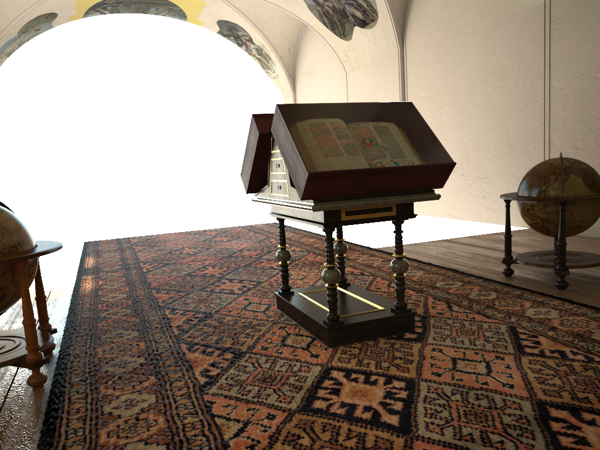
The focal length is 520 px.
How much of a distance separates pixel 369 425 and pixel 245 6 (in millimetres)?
17416

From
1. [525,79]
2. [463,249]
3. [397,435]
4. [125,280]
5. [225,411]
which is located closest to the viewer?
[397,435]

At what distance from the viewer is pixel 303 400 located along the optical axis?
10.7ft

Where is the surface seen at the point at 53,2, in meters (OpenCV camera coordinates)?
(-7.72, -7.31, 16.27)

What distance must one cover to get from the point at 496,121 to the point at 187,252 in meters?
6.64

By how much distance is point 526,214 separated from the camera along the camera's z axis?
5865 mm

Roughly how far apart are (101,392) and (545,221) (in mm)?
4744

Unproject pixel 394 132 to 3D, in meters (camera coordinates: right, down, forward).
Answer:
(0.75, -0.82, 4.16)

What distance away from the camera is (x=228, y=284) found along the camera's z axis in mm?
6642

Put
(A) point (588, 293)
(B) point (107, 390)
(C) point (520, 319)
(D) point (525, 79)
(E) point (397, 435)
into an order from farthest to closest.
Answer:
(D) point (525, 79) > (A) point (588, 293) > (C) point (520, 319) > (B) point (107, 390) > (E) point (397, 435)

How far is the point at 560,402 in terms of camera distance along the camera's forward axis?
3026 millimetres

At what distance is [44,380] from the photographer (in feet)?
12.4

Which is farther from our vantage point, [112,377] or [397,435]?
[112,377]

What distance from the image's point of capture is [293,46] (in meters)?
19.7

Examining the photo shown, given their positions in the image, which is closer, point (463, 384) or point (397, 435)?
point (397, 435)

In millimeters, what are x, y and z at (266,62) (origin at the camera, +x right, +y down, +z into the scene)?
(-1353, -6926, 20870)

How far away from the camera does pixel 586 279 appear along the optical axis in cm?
588

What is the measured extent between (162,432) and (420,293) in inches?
135

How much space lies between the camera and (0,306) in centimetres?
379

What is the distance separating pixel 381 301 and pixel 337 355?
0.95 meters

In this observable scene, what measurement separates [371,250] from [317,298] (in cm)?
363

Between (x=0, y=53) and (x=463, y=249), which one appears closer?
(x=463, y=249)

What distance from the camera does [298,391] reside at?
3.41 m
